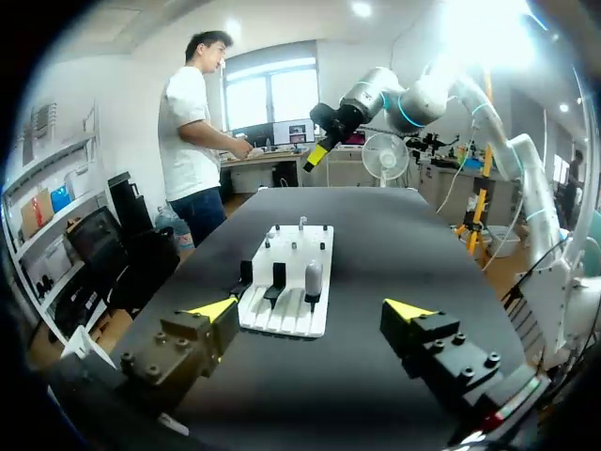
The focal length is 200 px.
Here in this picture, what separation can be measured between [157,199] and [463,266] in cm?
280.6

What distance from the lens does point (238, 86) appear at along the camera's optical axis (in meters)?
2.520

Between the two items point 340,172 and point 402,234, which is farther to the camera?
point 340,172

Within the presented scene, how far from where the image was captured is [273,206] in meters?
0.664

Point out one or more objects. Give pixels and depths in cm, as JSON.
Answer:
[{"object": "case", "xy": [314, 278], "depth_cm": 25.9}]

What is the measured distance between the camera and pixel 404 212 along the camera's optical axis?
1.812 feet

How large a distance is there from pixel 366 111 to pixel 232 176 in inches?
125.01

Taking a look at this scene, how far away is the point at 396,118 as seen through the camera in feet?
1.298

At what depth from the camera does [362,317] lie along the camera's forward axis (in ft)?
0.838

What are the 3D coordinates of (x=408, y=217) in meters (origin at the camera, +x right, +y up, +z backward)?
(0.290, 0.036, -0.523)

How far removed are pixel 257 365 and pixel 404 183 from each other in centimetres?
238.9

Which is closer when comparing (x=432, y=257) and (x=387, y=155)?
(x=432, y=257)

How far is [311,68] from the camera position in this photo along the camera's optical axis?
2.234 meters

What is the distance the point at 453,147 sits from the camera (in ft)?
6.476

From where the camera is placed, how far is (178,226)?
5.783 ft

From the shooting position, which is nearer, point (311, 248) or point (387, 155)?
point (311, 248)

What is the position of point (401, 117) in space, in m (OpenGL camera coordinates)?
(0.219, 0.266, -0.379)

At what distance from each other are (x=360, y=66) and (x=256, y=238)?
298.3 centimetres
